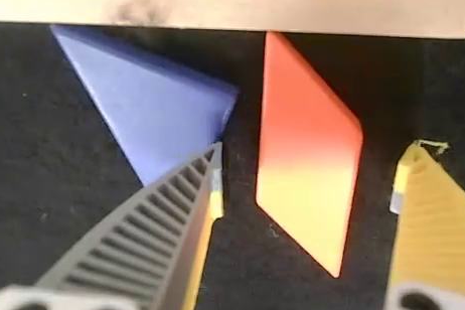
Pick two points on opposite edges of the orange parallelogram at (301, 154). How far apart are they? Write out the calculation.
Real size ≈ 2.7 cm
Endpoints: (259, 152), (359, 158)
Apparent size = √((359 − 259)² + (158 − 152)²) = 100 px
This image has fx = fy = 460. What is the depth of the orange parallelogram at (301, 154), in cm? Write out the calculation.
Distance = focal length × real size / apparent size = 460 × 2.7 / 100 = 12.4 cm
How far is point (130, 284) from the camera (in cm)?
8.0
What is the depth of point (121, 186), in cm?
14.5
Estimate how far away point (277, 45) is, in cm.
11.1
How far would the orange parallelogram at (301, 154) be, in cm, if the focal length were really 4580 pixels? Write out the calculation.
Distance = focal length × real size / apparent size = 4580 × 2.7 / 100 = 123.7 cm
